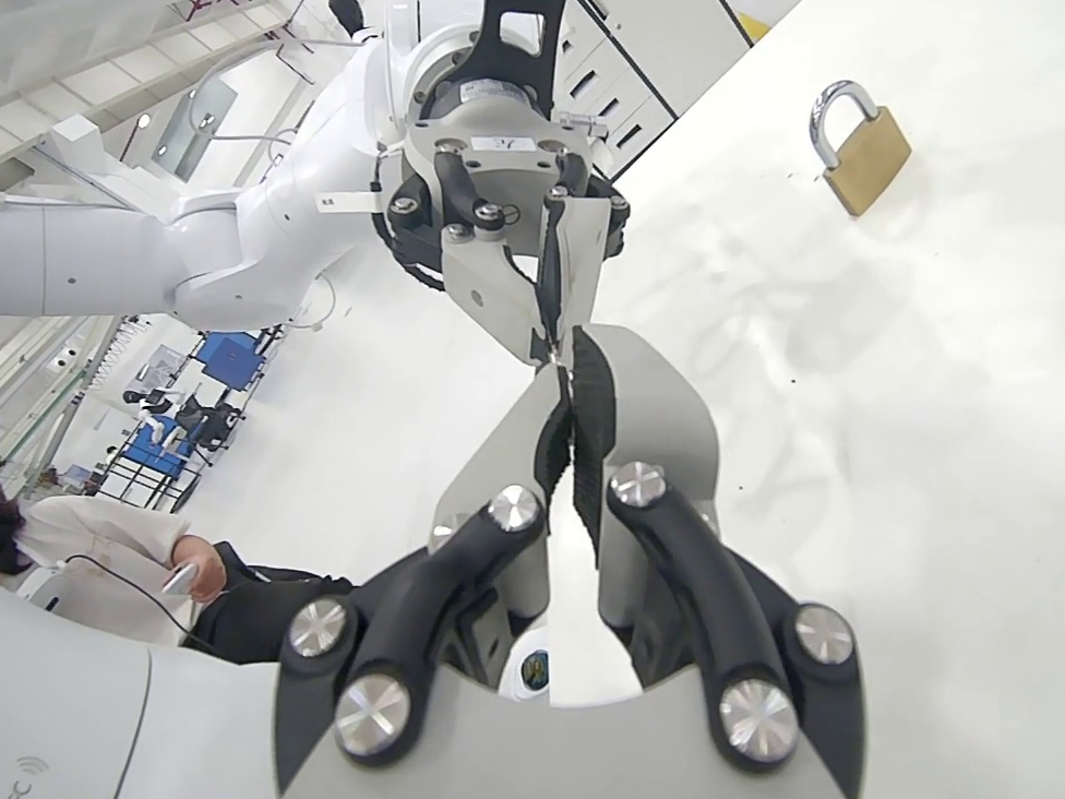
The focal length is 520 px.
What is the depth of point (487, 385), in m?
2.200
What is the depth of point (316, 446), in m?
3.656
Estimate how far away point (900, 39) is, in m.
0.329
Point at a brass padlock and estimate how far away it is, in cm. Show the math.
Pixel: (875, 153)
Opposite edges: (825, 163), (893, 118)
Span in the image = sqrt((893 - 825)**2 + (163 - 118)**2) = 82 px
Real span ~ 4.2 cm
Distance = focal length * real span / span in the image = 520 * 4.2 / 82 = 26.6 cm
